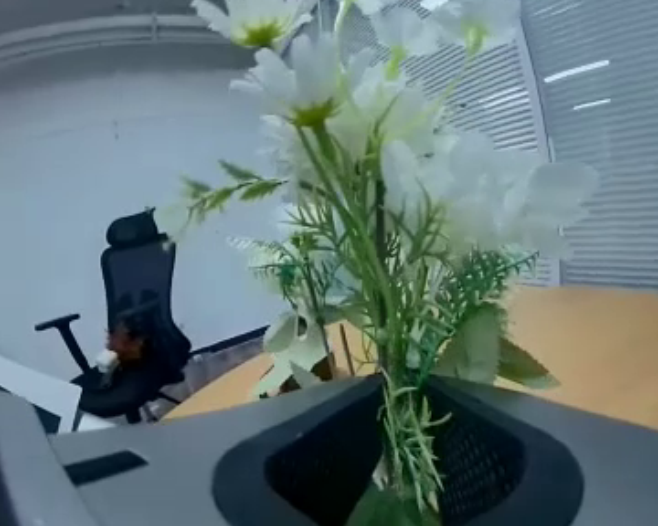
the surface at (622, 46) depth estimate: 0.29 m
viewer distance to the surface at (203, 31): 1.90 m
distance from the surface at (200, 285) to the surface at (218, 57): 2.16 m
